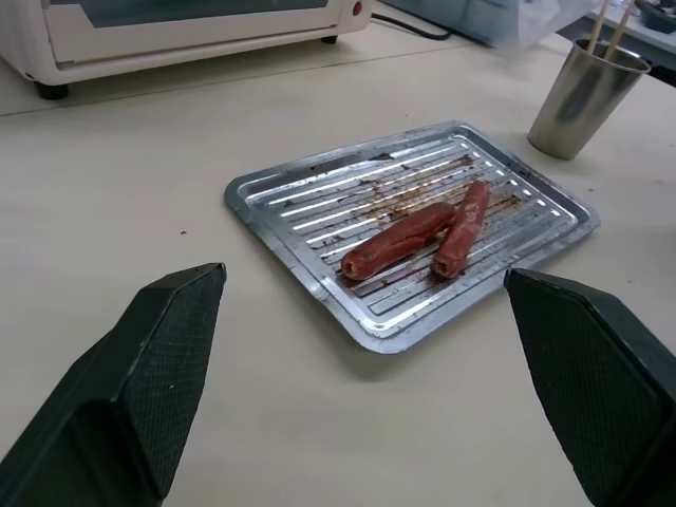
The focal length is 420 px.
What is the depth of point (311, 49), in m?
0.431
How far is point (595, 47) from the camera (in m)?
0.349
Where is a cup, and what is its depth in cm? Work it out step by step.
Pixel: (589, 87)
Edge pixels: (553, 85), (610, 114)
Size in the image = √((610 - 553)² + (114 - 85)²) = 64 px
Real size ≈ 5.1 cm
Distance from the camera = focal length · real size / size in the image = 420 · 5.1 / 64 = 33.5 cm
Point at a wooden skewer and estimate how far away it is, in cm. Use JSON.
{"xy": [593, 42], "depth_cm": 34.3}
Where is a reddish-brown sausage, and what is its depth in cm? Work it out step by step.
Pixel: (412, 232)
Edge pixels: (391, 227), (407, 255)
Size in the image = √((407 - 391)² + (255 - 227)²) = 32 px
Real size ≈ 1.8 cm
Distance from the camera = focal length · real size / size in the image = 420 · 1.8 / 32 = 23.6 cm
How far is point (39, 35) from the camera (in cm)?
23.2
